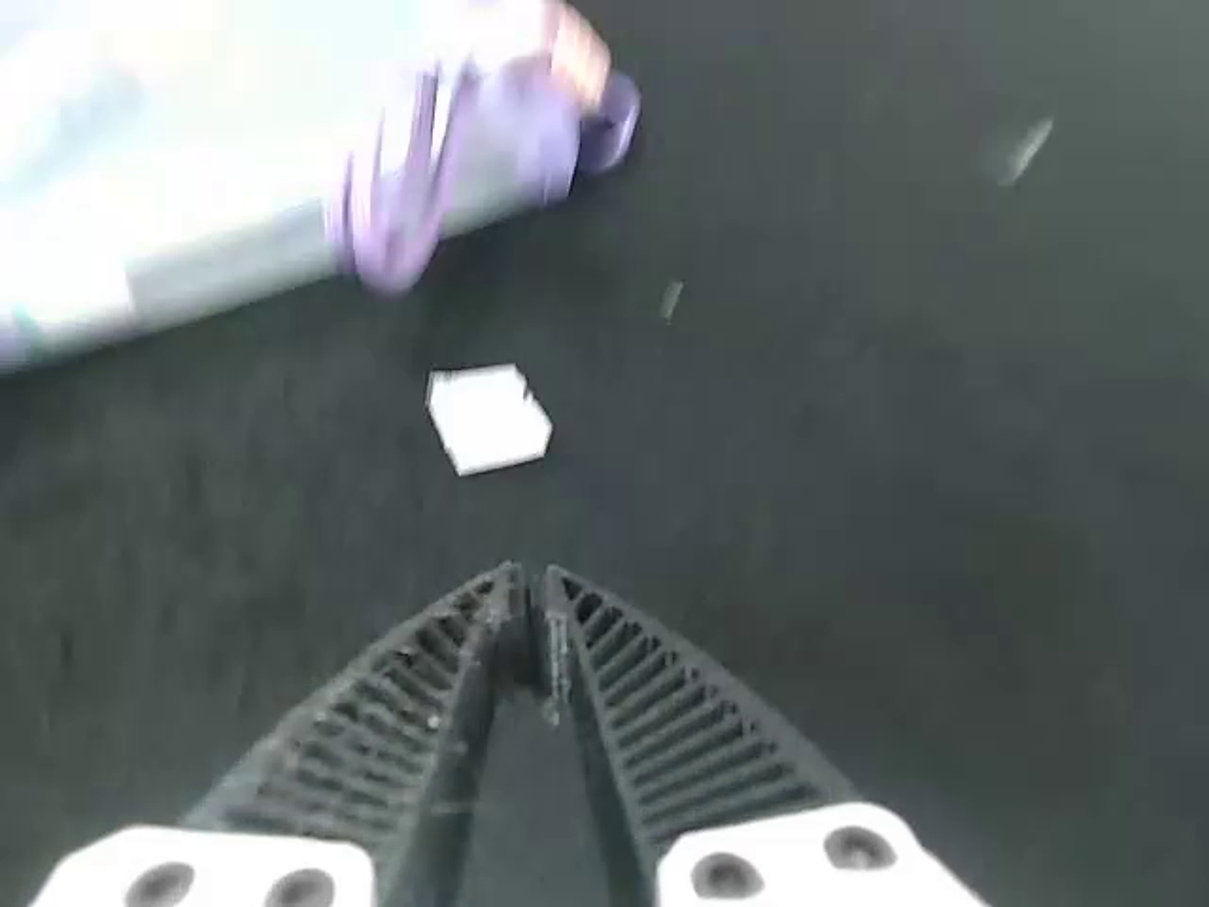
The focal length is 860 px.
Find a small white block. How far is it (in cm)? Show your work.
Pixel: (488, 418)
Opposite edges: (435, 427), (538, 403)
Size in pixels = sqrt((538 - 435)^2 + (427 - 403)^2) = 106 px
Real size: about 2.7 cm
Depth = focal length * real size / size in pixels = 860 * 2.7 / 106 = 21.9 cm
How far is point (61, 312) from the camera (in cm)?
20.7
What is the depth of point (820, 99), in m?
0.279
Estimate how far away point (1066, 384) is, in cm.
24.5
